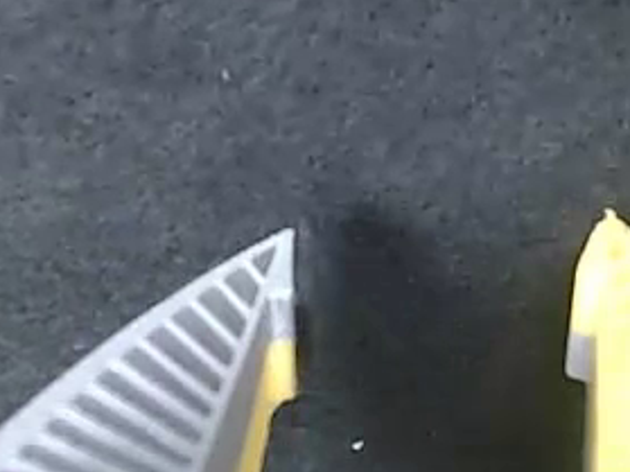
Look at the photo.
Guess how far pixel (220, 400) is from the lens. I need it in cm. Round it.
10 cm
What is the distance between the camera and pixel (77, 181) in cm? Round it.
14 cm
Farther one, pixel (114, 425) or pixel (615, 233)?
pixel (615, 233)
